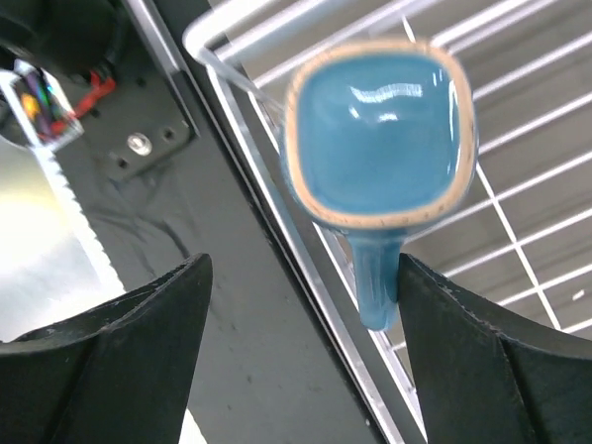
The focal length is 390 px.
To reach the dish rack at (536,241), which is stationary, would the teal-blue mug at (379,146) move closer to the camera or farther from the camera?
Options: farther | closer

farther

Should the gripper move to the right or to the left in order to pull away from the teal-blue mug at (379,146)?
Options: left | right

left

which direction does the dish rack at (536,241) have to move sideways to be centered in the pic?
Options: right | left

left

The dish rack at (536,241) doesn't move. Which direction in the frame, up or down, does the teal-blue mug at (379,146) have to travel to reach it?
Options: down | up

down

